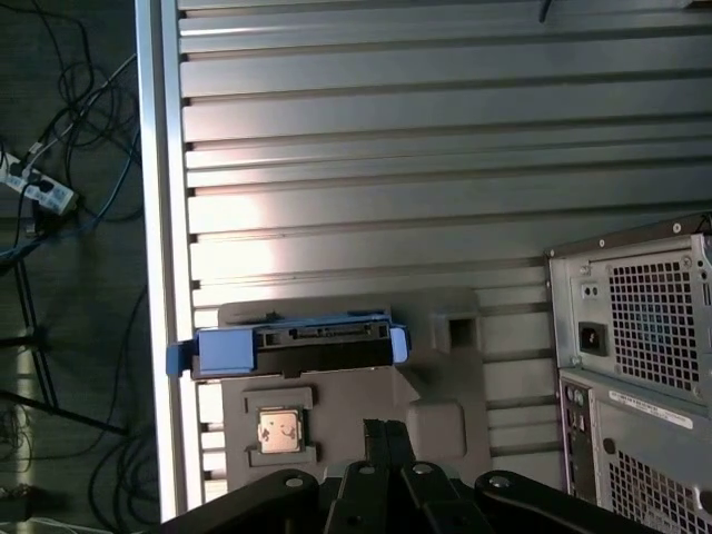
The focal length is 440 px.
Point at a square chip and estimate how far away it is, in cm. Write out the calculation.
Location: (280, 425)
Endpoints: (258, 432), (302, 429)
Size in pixels = sqrt((302 - 258)**2 + (432 - 429)**2) = 44 px
Real size ~ 3.4 cm
Distance = focal length * real size / size in pixels = 440 * 3.4 / 44 = 34.0 cm
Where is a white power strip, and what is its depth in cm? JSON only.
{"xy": [60, 199], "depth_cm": 117.4}
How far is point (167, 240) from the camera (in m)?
0.376
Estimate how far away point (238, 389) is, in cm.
36.0
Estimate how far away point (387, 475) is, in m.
0.108
